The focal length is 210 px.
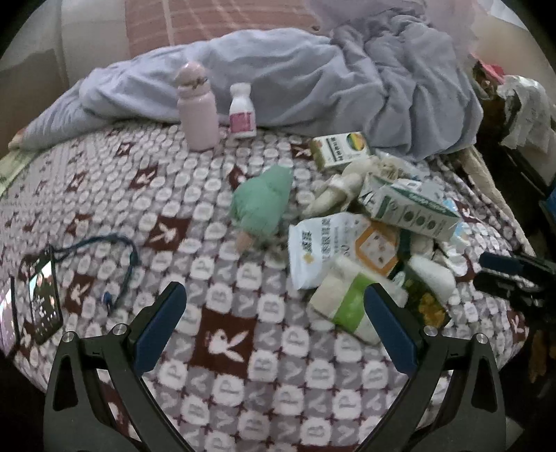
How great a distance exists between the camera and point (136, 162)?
337mm

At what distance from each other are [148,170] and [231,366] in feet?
1.079

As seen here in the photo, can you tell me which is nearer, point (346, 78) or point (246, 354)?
point (246, 354)

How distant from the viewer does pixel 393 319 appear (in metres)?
0.074

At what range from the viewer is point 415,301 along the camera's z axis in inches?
6.15

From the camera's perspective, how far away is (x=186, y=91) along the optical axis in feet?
0.888

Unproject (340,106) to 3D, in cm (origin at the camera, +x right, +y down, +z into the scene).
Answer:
(10.8, -19.9, 30.3)

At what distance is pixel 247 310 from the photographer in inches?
7.07

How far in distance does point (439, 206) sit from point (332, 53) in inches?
12.62

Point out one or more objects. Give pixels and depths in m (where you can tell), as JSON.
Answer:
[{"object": "pink bottle", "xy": [197, 108], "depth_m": 0.297}, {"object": "phone", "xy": [43, 292]}, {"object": "patterned blanket", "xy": [222, 341], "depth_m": 0.160}, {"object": "green-and-white carton", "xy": [410, 209], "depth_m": 0.173}, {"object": "green plush toy", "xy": [261, 205], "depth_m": 0.203}, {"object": "blue strap", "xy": [134, 257], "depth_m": 0.201}]

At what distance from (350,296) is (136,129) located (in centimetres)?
58.7

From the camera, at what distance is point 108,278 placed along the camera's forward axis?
183 mm

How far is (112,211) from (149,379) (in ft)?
0.798

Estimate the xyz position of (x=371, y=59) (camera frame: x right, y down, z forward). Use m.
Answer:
(0.196, -0.340, 0.300)

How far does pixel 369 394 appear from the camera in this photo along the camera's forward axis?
0.408 feet

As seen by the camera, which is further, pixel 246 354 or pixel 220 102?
pixel 220 102

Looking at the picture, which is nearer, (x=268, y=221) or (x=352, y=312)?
(x=352, y=312)

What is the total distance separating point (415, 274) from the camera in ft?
0.530
